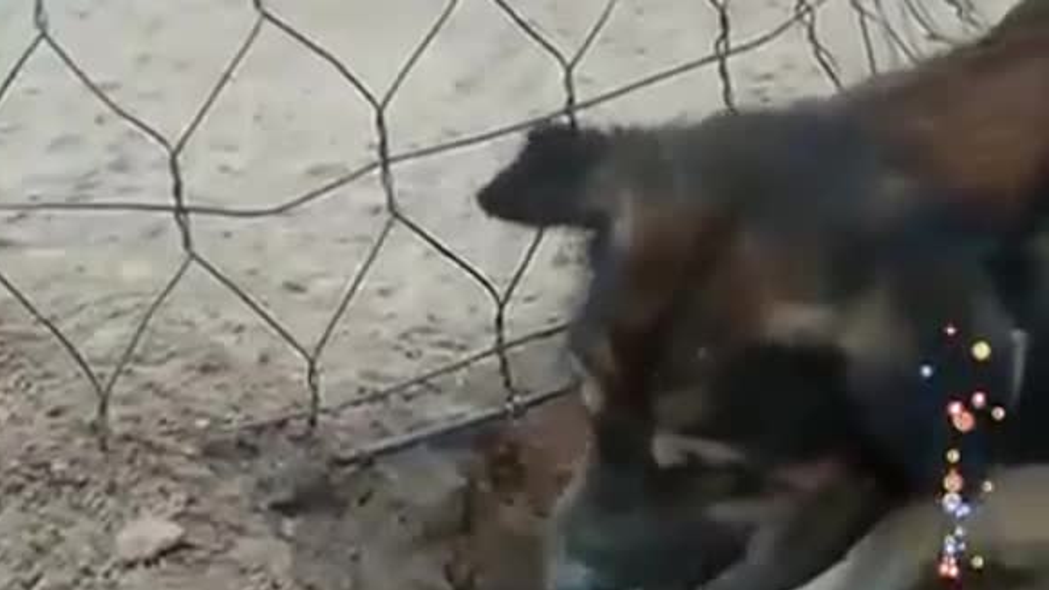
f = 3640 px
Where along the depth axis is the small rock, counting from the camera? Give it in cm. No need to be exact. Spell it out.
two hundred eighteen centimetres
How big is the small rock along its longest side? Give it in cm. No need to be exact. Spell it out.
four centimetres
